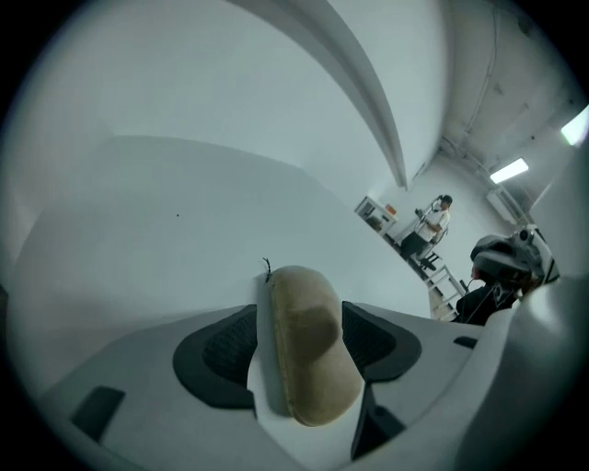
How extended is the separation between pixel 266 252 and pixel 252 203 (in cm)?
14.8

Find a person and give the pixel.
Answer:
[435, 217]

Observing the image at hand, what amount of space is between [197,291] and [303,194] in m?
0.479

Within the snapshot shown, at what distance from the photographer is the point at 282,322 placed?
4.33 inches

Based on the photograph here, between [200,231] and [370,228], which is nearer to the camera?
[200,231]

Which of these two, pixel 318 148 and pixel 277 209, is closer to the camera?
pixel 277 209

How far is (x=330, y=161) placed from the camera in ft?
3.429

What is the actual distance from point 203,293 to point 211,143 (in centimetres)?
66.7

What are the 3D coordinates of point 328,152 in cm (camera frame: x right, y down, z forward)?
(21.6, -63.0, 94.9)

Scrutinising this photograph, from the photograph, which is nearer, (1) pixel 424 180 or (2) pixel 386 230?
(2) pixel 386 230

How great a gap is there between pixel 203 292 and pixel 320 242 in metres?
0.265

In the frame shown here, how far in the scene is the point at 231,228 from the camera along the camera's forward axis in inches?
9.14

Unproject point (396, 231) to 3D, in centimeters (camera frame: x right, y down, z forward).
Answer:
(275.6, -11.9, 350.7)

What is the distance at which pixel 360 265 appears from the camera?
13.65 inches

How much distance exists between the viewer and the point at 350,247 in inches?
15.46

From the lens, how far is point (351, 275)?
11.67 inches

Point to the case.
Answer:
(307, 354)

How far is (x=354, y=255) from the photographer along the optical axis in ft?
1.228

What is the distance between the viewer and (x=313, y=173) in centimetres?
104.7
